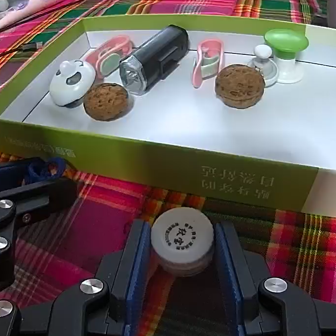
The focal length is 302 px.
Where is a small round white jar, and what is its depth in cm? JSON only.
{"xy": [182, 238], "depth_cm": 12.0}
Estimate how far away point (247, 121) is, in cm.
18.6
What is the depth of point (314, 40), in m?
0.208
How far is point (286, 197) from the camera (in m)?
0.132
